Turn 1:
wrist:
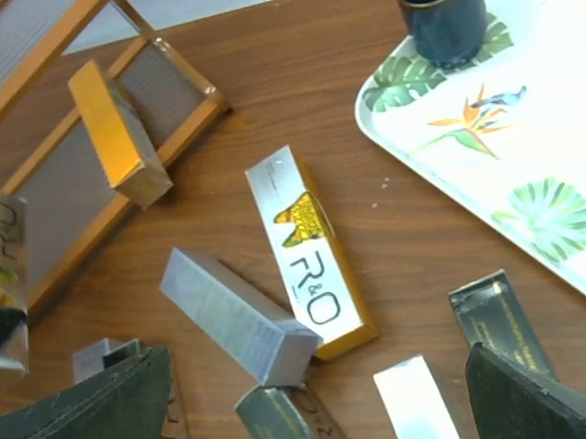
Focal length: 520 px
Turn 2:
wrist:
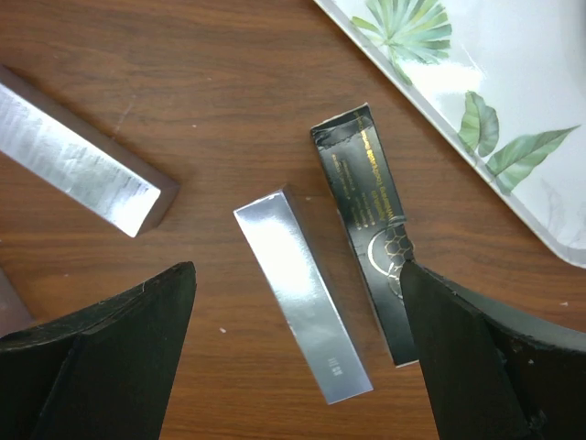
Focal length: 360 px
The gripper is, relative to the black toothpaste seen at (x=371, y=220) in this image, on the left.
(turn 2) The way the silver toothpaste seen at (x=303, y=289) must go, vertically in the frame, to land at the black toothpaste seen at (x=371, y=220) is up.
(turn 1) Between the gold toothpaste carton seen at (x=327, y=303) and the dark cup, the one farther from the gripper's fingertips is the dark cup.
